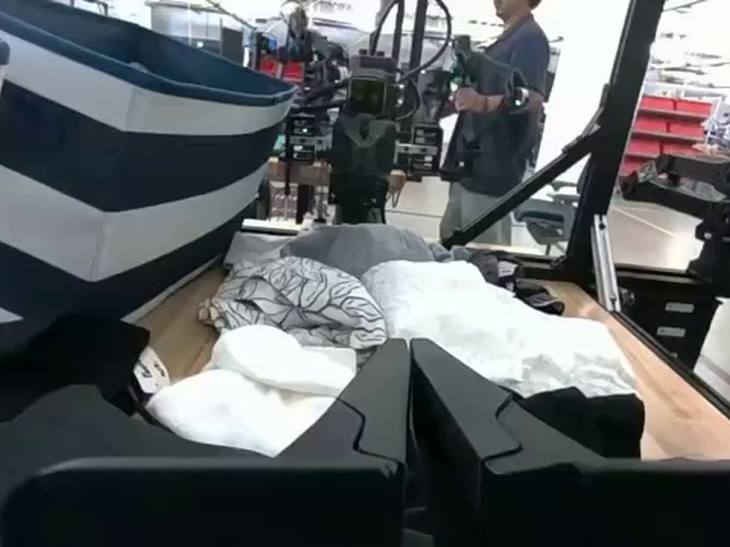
| lens-to-point at [467, 444] distance | 6 cm |
| the point at [350, 318] observed depth | 45 cm |
| the point at [3, 319] depth estimate | 42 cm |
| nearer to lens (the point at [564, 403] / the point at [263, 160]) | The point at [564, 403] |
